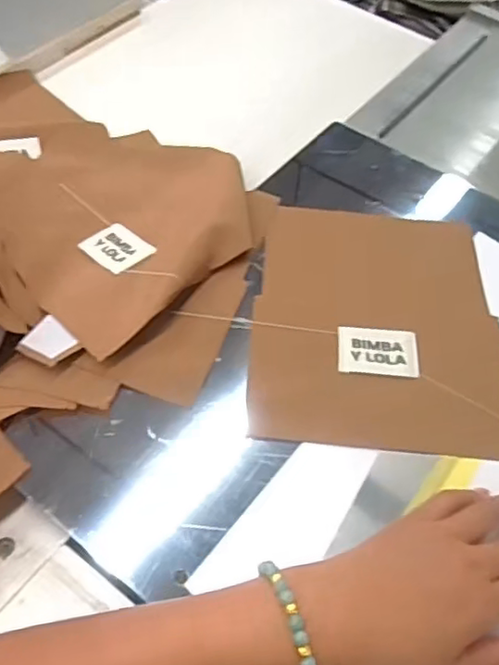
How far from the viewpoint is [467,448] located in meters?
0.420

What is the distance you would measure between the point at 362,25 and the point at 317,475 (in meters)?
0.606

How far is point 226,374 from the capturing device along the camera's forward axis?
445mm

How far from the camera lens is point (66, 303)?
47.2 cm

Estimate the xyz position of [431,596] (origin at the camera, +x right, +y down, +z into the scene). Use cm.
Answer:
(9.7, 14.0, 32.5)

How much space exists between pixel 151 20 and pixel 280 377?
0.518 m

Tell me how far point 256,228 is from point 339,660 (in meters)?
0.333

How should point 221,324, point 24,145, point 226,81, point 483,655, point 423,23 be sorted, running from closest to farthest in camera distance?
1. point 483,655
2. point 221,324
3. point 24,145
4. point 226,81
5. point 423,23

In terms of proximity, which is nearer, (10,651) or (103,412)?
(10,651)

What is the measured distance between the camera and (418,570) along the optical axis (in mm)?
331

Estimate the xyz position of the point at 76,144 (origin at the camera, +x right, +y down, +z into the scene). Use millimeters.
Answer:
(-166, -181, 599)

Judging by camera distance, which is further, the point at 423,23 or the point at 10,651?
the point at 423,23

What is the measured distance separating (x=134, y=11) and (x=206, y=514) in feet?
2.049

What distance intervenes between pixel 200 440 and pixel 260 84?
45.0 centimetres

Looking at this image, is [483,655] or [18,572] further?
[18,572]

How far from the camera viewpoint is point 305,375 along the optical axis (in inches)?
17.56

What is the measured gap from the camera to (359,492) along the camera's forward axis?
0.402m

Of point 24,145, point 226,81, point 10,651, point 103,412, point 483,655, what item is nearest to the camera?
point 10,651

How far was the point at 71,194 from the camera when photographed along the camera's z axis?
539 mm

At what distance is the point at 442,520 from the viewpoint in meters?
0.360

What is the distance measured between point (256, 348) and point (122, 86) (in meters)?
0.380

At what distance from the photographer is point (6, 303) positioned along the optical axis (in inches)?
17.85

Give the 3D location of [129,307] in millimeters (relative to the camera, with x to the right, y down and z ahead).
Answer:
(-89, -19, 458)
